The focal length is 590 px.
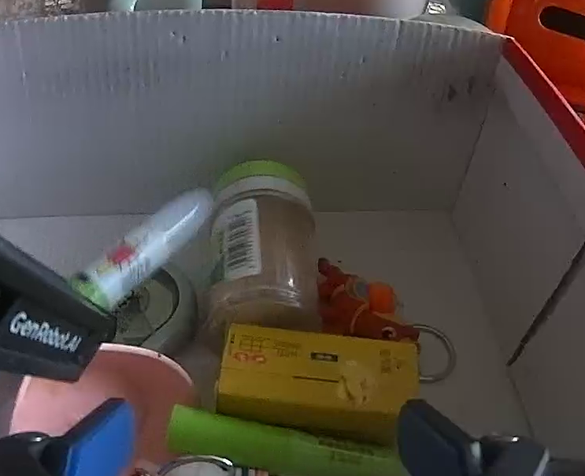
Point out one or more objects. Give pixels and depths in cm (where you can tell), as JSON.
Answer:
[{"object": "green tube", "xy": [282, 445], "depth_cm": 18.1}, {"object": "green lid", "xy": [264, 172], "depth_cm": 23.9}, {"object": "pink dish", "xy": [108, 394]}, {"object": "yellow packet", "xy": [320, 370], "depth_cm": 19.1}, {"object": "orange keychain", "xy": [359, 299], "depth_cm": 23.6}]

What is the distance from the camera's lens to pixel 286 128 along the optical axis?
0.254 metres

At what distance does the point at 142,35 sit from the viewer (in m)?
0.214

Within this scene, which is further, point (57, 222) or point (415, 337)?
point (57, 222)

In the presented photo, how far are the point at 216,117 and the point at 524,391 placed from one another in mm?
170

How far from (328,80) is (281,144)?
0.037m

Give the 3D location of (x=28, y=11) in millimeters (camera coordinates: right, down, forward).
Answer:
(-192, -170, 380)

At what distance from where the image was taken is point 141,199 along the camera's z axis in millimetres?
269

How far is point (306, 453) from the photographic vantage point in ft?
0.595

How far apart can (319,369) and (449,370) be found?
6.9cm

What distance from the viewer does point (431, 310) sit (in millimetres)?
254

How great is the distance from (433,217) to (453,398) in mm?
102

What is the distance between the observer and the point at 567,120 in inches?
7.57

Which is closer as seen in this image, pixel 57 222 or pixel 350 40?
pixel 350 40

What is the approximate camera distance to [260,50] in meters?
0.228

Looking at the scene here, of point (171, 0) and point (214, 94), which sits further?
point (171, 0)

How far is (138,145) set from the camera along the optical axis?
0.248 meters

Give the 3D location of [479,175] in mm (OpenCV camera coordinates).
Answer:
(87, -30, 263)
